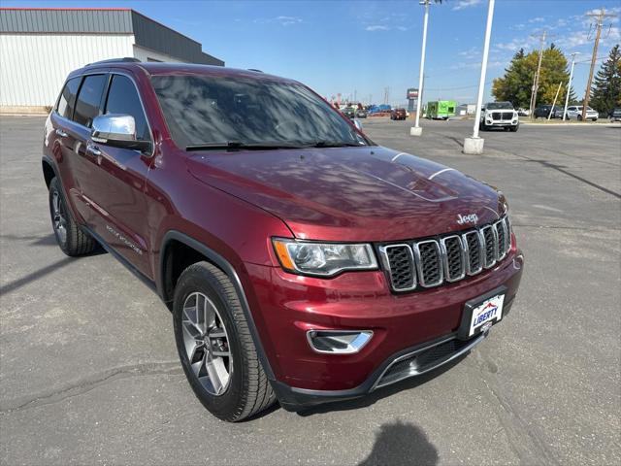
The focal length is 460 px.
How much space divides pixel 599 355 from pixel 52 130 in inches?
206

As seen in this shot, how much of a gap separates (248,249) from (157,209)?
92 centimetres

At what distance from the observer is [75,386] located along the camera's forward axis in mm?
2680

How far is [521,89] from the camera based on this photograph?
74312 millimetres

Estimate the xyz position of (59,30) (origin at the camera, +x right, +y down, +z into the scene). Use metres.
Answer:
(-17.74, -14.31, 32.25)

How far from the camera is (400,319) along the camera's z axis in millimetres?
1905

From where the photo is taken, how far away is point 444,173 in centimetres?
287

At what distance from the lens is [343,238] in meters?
1.90

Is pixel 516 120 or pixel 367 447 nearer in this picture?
pixel 367 447

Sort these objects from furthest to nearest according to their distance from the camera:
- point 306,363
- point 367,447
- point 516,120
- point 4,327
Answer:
point 516,120
point 4,327
point 367,447
point 306,363

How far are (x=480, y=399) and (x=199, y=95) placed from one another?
2602 millimetres

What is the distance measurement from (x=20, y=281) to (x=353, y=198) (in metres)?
3.57

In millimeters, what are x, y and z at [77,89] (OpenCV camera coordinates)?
(-2239, -1373, 4375)

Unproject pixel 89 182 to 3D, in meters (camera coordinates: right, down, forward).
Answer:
(-1.80, -0.42, 3.71)

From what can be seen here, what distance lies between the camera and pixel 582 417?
8.27 feet

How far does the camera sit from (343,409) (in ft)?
8.29

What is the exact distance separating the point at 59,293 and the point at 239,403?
2.54m

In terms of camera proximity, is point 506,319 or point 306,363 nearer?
point 306,363

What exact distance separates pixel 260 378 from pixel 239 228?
705 mm

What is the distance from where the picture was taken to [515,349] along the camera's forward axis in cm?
320

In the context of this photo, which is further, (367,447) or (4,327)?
(4,327)

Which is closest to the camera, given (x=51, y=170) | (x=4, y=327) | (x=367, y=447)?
(x=367, y=447)

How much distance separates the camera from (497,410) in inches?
101
